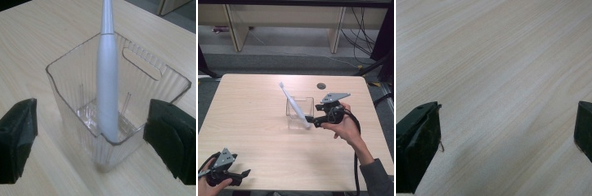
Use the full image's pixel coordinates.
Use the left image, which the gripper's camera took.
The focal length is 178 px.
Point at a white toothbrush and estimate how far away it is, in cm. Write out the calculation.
Position in the image: (106, 82)
Edge pixels: (96, 71), (116, 71)
Size in the image = 116 - 96 = 20 px
Physical size: about 2.2 cm
Depth = focal length * physical size / size in the image = 178 * 2.2 / 20 = 19.6 cm
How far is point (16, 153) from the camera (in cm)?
7.0
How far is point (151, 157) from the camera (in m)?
0.231
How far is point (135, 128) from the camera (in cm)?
25.4
